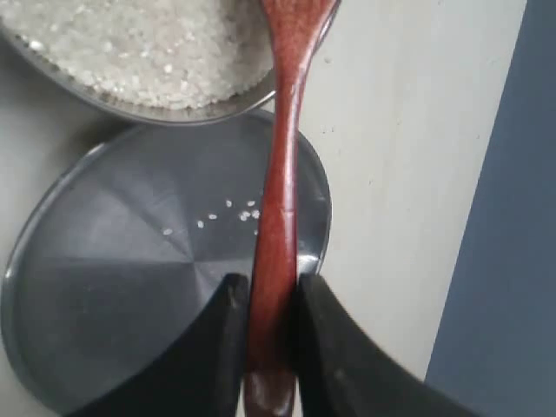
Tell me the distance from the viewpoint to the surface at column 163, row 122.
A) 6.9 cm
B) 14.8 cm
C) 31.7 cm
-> B
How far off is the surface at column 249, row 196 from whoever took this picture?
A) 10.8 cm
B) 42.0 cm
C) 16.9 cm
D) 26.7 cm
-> D
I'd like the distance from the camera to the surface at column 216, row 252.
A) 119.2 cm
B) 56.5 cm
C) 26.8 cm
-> C
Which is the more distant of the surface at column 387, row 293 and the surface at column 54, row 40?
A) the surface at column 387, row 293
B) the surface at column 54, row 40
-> A
